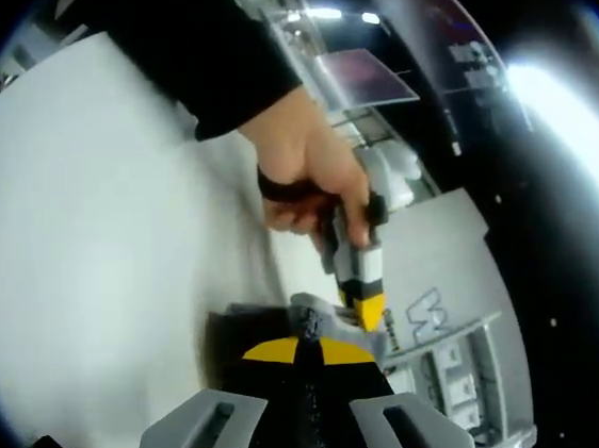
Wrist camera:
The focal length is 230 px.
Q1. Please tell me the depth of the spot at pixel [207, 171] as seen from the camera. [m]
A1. About 0.190 m.

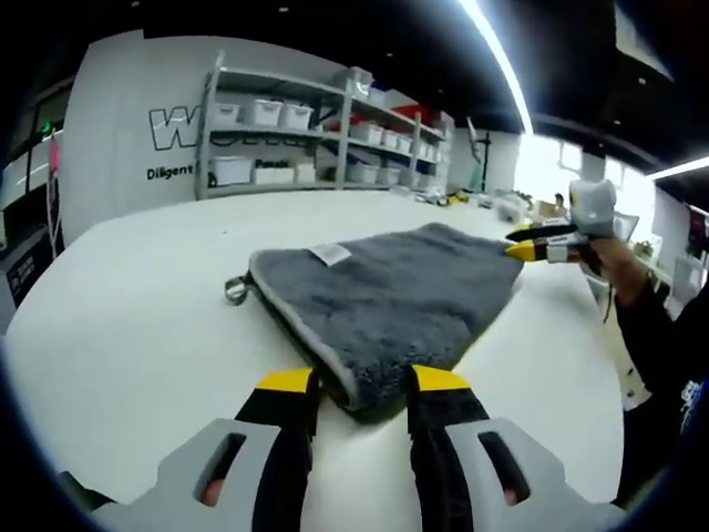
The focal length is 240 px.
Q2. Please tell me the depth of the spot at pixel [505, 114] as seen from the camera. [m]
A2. About 3.533 m.

